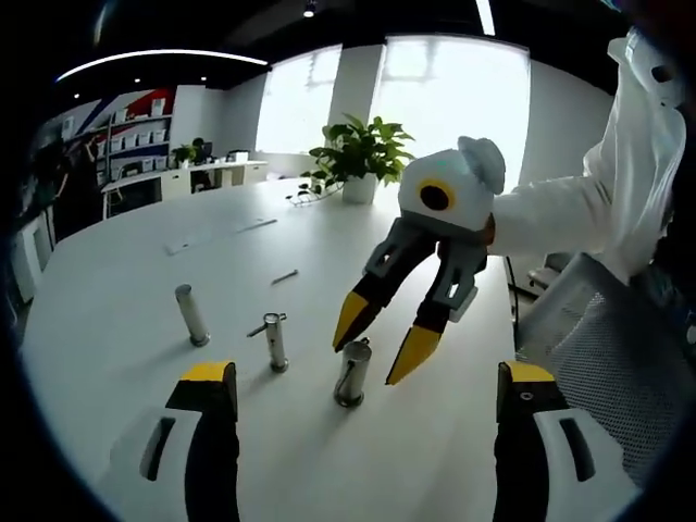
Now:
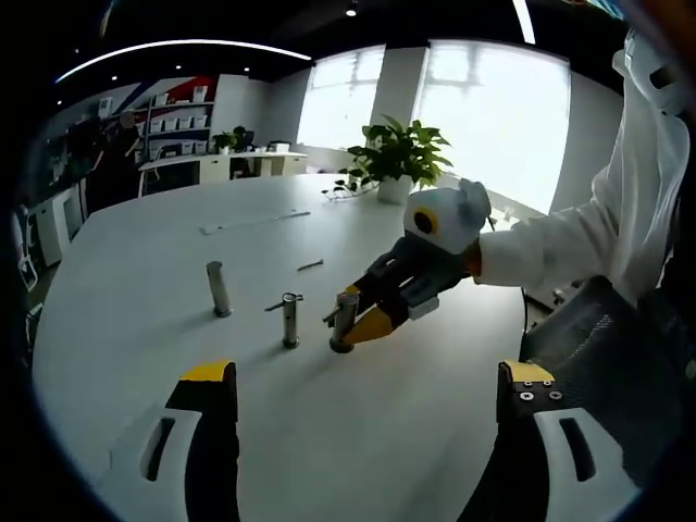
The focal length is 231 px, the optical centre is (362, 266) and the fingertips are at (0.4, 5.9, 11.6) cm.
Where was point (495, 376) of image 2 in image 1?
[494, 375]
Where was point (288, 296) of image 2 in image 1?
[270, 317]
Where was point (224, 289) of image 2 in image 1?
[198, 314]
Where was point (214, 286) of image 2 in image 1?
[187, 312]
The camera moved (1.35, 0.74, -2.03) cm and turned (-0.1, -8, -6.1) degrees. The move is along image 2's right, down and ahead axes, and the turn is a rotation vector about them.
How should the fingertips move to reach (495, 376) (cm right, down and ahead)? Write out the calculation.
Same point in image 1: (494, 375)
Lens distortion: too large to triangulate
Depth by eye ≈ 22.3 cm
Right of the camera ≈ 16.1 cm
Down from the camera ≈ 13.4 cm
Offset = (right, down, depth) − fingertips = (16.1, 13.4, 22.3) − (0.4, 5.9, 11.6) = (15.7, 7.5, 10.7) cm
Would the fingertips close on that exact spot? no
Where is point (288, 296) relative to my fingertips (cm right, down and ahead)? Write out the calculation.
Same point in image 1: (270, 317)
Lens distortion: too large to triangulate
Depth by eye ≈ 20.0 cm
Right of the camera ≈ -6.6 cm
Down from the camera ≈ 2.7 cm
Offset = (right, down, depth) − fingertips = (-6.6, 2.7, 20.0) − (0.4, 5.9, 11.6) = (-7.0, -3.2, 8.4) cm
Would the fingertips close on that exact spot? no
